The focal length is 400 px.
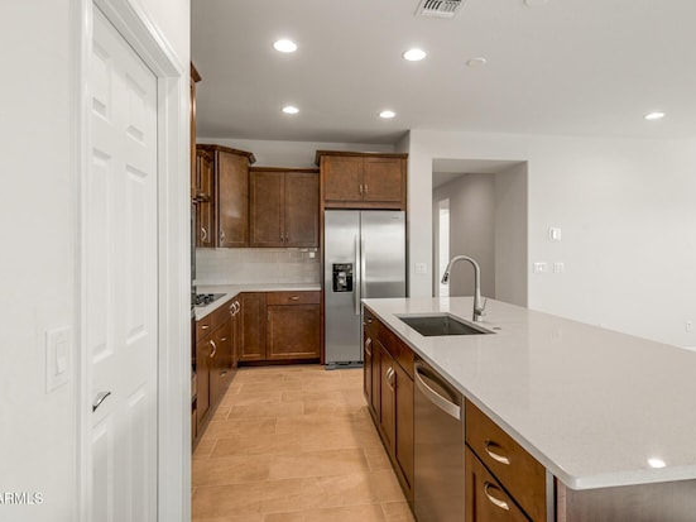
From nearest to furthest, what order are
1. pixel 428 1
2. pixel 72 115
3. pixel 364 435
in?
pixel 72 115, pixel 428 1, pixel 364 435

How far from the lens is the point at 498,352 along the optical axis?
1.56 m

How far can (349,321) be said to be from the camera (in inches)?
175

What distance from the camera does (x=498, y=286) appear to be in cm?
545

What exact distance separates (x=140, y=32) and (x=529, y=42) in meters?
2.43

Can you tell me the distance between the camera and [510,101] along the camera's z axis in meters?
3.66

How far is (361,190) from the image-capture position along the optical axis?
4.48 m

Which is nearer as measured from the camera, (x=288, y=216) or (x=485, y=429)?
(x=485, y=429)

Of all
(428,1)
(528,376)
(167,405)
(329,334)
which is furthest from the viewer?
(329,334)

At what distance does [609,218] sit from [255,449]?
15.7 ft

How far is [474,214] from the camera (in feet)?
20.9

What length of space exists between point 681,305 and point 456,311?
4.29 meters

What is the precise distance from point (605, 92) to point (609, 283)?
97.9 inches

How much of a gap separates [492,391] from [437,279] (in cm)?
665

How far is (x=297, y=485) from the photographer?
219cm

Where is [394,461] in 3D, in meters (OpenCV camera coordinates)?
(0.26, 1.12, 2.19)

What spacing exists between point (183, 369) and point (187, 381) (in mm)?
60

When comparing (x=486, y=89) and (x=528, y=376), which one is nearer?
(x=528, y=376)

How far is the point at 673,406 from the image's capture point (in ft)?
3.30

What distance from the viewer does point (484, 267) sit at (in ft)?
19.8

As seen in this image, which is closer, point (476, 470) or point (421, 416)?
point (476, 470)

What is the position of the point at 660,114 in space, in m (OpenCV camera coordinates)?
(3.19, -1.50, 3.95)

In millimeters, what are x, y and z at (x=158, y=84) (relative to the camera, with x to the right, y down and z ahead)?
(-737, -690, 1570)
